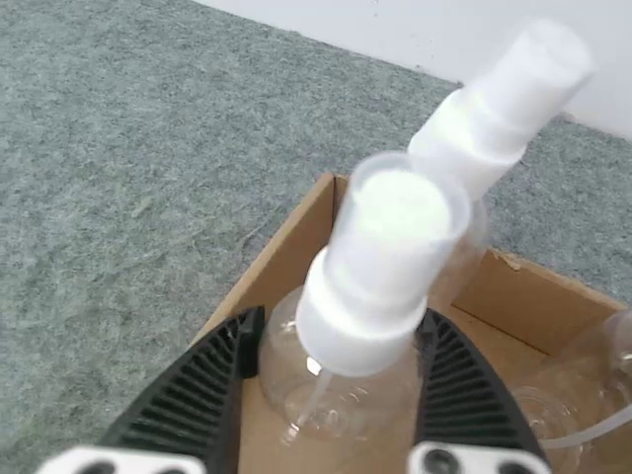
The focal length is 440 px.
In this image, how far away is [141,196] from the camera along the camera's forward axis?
29.8cm

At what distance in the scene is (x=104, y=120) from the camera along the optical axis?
33.1cm

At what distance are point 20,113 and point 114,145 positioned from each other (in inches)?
3.09

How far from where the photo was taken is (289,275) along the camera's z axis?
249 mm

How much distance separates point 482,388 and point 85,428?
201 mm

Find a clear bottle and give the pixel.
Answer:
[316, 390]

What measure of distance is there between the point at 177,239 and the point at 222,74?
0.166 metres

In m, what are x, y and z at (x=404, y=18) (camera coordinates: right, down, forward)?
(0.072, -0.197, 0.400)

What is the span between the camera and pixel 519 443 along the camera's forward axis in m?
0.080

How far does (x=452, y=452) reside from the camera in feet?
0.252

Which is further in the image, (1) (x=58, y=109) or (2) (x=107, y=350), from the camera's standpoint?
(1) (x=58, y=109)

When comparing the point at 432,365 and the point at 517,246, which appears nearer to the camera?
the point at 432,365

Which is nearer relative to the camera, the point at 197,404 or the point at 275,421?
the point at 197,404

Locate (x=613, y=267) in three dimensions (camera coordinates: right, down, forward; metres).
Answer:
(0.204, 0.020, 0.316)

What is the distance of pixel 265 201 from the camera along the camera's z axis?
309mm

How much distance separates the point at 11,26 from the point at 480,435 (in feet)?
1.567

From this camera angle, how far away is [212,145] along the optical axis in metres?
0.330

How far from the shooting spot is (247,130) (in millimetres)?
343
